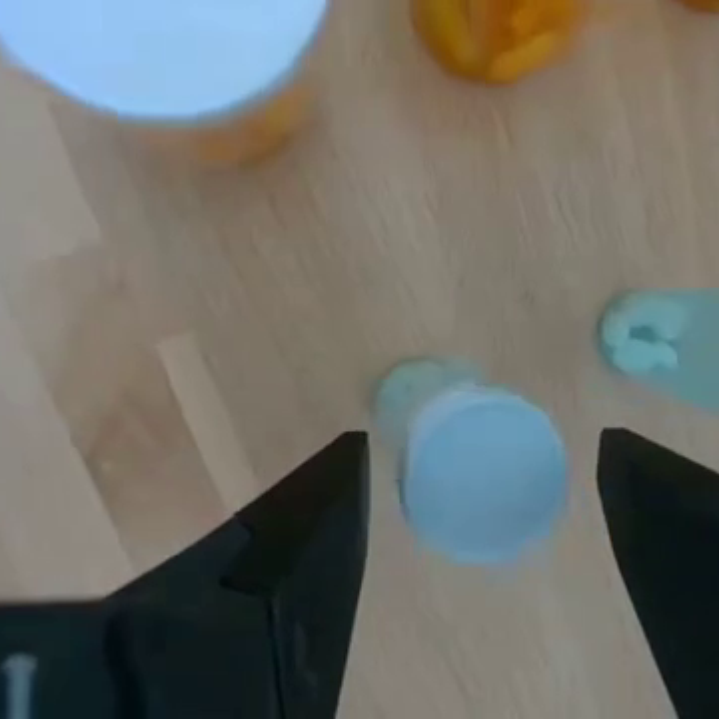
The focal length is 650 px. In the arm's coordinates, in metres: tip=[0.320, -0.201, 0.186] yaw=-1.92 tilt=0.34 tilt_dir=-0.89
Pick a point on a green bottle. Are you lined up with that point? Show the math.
Green bottle: at (478, 470)
Where the gripper would land: (484, 469)
Error right in the image ~ -0.004 m
Error up in the image ~ 0.002 m
Image right, in the arm's axes = (cos(yaw), sin(yaw)) = (cos(-1.92), sin(-1.92)) = (-0.342, -0.940)
Image up, in the arm's axes = (-sin(yaw), cos(yaw)) = (0.940, -0.342)
Move = error right * image right + error up * image up = -0.004 * (-0.342, -0.940) + 0.002 * (0.940, -0.342) = (0.003, 0.003) m
Target = tip + move = (0.320, -0.201) + (0.003, 0.003) = (0.323, -0.198) m
Distance to move = sqrt(0.003**2 + 0.003**2) = 0.004 m
Lined up (within 0.02 m)? 0.004 < 0.02, so yes
